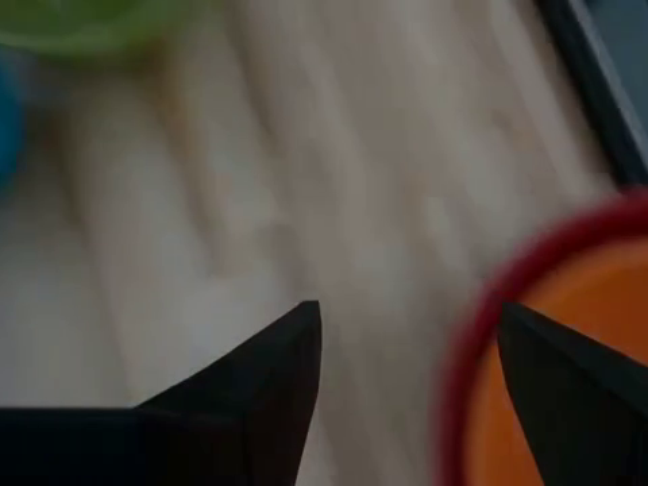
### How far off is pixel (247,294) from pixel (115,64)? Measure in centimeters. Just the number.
21.0

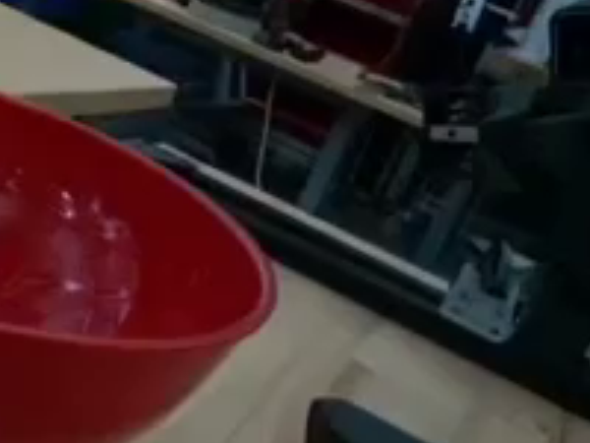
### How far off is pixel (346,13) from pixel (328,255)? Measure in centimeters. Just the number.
305.8

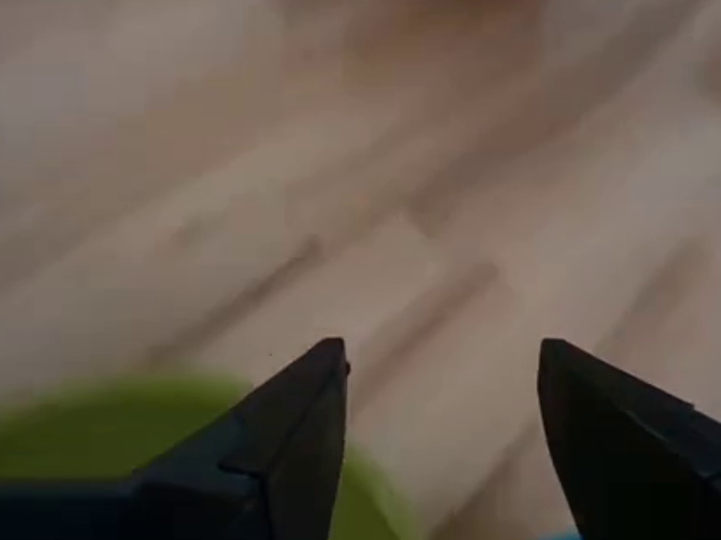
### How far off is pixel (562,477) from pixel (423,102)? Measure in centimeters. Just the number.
26.8

